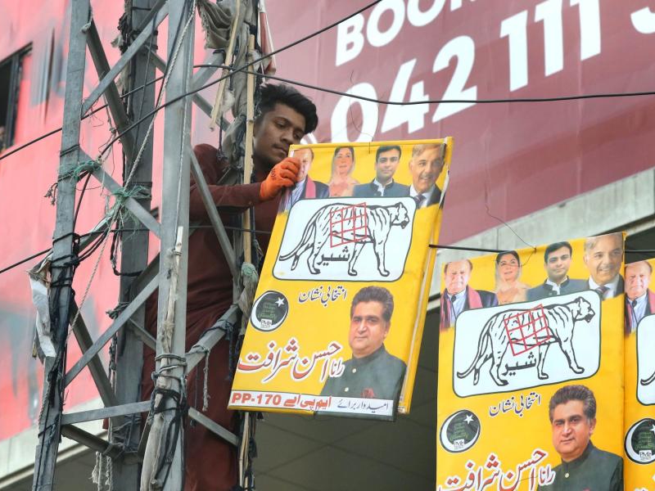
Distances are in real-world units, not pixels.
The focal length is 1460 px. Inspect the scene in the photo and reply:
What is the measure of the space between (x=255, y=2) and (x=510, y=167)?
351cm

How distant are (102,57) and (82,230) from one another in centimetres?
721

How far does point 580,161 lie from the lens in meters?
11.9

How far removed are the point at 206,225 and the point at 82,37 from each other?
1.42 meters

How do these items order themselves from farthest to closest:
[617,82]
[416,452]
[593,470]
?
[416,452], [617,82], [593,470]

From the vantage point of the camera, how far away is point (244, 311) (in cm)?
895

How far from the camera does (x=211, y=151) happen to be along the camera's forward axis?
373 inches

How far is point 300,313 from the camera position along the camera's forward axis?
8.86 metres

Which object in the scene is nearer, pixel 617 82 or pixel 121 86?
pixel 121 86

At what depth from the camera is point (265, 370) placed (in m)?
8.65

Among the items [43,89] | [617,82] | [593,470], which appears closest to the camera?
[593,470]

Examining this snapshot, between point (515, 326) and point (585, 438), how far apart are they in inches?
36.7

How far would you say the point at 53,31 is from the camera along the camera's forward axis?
1799cm

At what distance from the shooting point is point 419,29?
44.4 feet

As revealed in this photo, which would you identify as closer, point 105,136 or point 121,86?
point 121,86

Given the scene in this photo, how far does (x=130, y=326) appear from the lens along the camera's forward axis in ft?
29.5

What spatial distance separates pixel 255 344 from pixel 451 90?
495 cm

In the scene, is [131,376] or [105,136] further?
[105,136]

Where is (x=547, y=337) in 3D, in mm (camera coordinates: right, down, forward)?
(1383, 579, 9209)

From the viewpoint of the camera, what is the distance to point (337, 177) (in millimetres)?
9305

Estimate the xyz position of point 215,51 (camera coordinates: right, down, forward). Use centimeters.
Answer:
(-73, -126, 951)

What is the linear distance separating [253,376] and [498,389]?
1628mm

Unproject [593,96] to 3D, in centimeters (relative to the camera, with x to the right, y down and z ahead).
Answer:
(190, -107, 1045)
